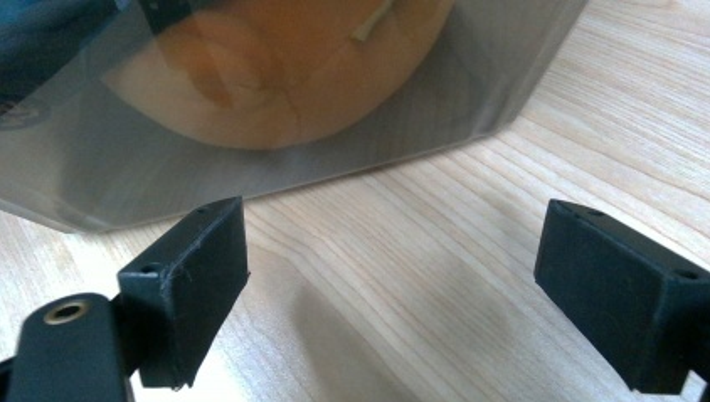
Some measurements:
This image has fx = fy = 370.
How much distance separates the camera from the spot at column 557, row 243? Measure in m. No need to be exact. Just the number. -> 0.09
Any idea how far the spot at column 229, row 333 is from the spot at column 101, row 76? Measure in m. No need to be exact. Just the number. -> 0.08
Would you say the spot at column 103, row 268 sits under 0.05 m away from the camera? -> No
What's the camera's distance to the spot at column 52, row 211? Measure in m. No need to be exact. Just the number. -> 0.12
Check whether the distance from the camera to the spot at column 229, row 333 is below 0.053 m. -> No
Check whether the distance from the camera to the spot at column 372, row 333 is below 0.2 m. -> Yes
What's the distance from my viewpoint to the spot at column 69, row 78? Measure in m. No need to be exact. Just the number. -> 0.07
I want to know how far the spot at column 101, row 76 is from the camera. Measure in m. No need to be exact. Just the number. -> 0.08
